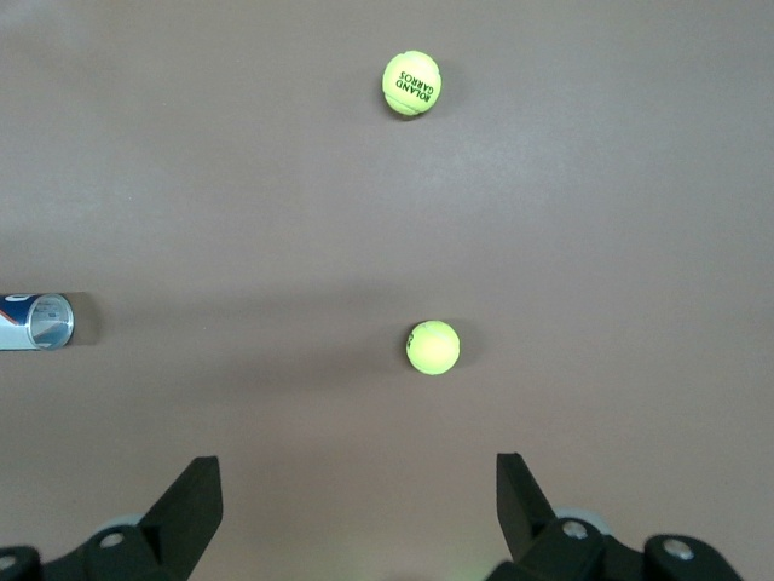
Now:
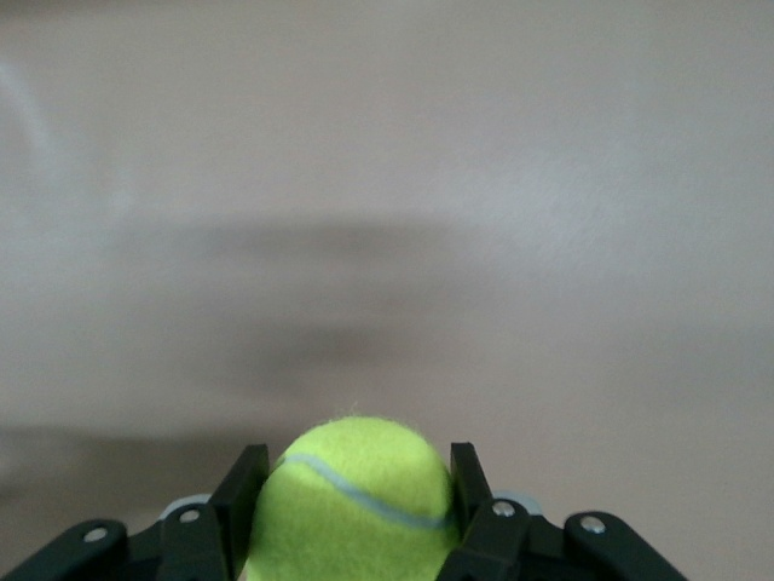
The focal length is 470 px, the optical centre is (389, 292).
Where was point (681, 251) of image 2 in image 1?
[514, 56]
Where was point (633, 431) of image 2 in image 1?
[500, 184]
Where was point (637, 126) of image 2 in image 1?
out of view
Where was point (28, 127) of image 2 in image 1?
[59, 18]
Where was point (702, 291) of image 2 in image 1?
[530, 81]
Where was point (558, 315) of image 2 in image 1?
[441, 109]
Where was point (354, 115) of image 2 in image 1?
out of view
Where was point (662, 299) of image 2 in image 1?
[506, 90]
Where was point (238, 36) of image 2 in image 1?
out of view
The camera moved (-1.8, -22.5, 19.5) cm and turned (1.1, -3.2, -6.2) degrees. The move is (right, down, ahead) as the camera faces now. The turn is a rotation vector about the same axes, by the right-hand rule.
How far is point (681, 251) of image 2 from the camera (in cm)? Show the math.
Match in image 1: (514, 56)
Lens distortion: small
Corrected for the turn = (514, 56) rotated by (-1.1, 3.2, 6.2) degrees = (566, 79)
Shift in y = 79 - 251 = -172 px
Pixels from centre = 79 - 292 = -213 px
Depth = (focal length * move down - pixels from centre * move ahead) / shift = (470 * (-22.5) - (-213) * 19.5) / (-172) = (-10575 - (-4153.5)) / (-172) = -6421.5 / (-172) = 37.3 cm
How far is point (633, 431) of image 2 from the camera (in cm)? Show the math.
Match in image 1: (500, 184)
Lens distortion: small
Corrected for the turn = (500, 184) rotated by (-1.1, 3.2, 6.2) degrees = (538, 206)
Shift in y = 206 - 431 = -225 px
Pixels from centre = 206 - 292 = -86 px
Depth = (focal length * move down - pixels from centre * move ahead) / shift = (470 * (-22.5) - (-86) * 19.5) / (-225) = (-10575 - (-1677)) / (-225) = -8898 / (-225) = 39.5 cm
